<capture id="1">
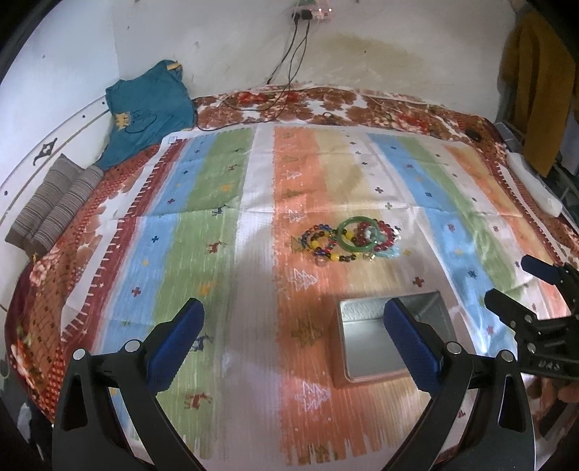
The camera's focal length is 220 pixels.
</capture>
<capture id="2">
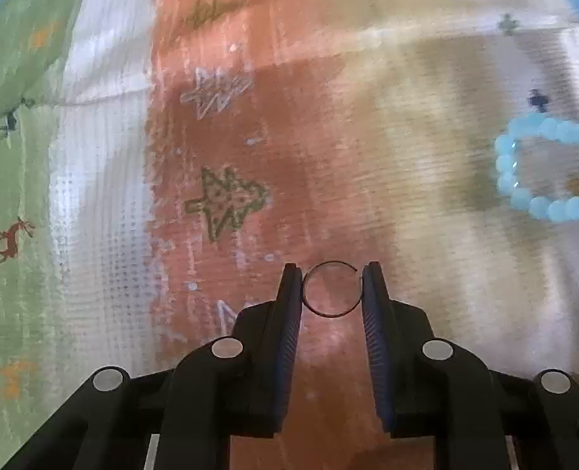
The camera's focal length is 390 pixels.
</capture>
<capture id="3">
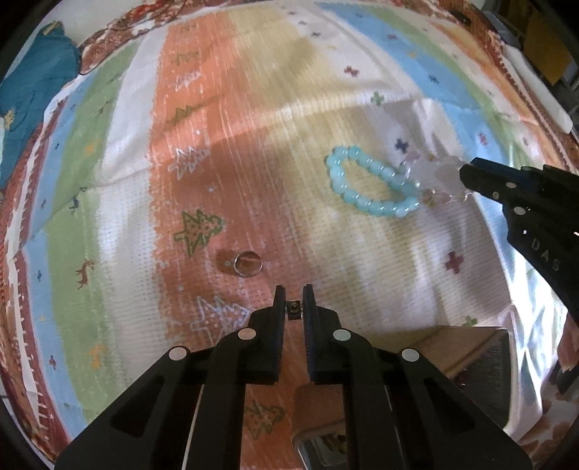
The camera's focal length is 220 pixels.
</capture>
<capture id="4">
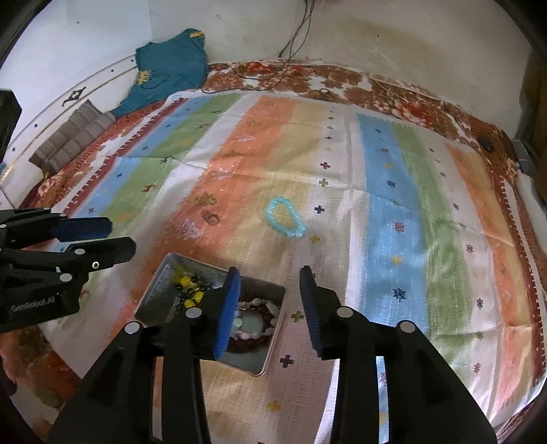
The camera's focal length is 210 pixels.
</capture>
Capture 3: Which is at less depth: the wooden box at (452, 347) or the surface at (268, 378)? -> the surface at (268, 378)
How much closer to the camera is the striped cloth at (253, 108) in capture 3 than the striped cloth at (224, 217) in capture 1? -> 21.5 centimeters
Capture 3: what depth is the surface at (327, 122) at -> 17.9 centimeters
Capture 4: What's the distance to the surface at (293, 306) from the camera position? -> 24.3 centimeters
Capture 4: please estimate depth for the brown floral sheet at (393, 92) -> 62.6 centimeters
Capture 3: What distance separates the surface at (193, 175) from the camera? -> 16.8 centimeters
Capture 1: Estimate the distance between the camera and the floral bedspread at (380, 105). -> 78.1 centimeters
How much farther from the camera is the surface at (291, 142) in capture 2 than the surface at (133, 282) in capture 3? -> 5.6 centimeters
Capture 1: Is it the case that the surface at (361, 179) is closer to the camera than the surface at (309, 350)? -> no
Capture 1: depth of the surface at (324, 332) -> 26.9 centimeters
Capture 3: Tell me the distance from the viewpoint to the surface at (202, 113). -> 18.1 centimeters
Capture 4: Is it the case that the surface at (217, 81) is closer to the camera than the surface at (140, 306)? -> no
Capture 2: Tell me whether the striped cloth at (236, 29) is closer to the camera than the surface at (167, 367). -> no
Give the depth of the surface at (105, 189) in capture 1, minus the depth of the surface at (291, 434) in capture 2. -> 31.6 centimeters
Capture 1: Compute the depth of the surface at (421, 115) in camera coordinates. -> 76.3 centimeters
